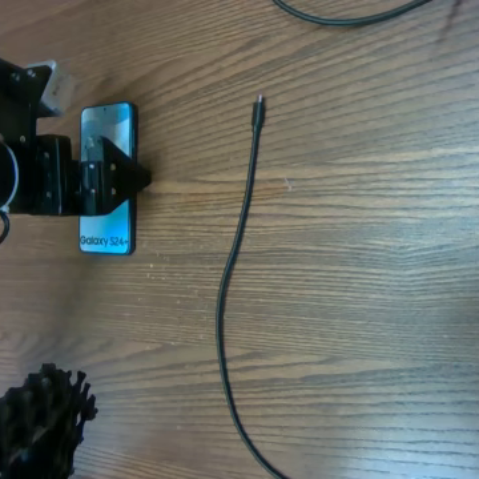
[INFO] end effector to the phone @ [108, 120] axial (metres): 0.38
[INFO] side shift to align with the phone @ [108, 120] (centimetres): 20 to the left
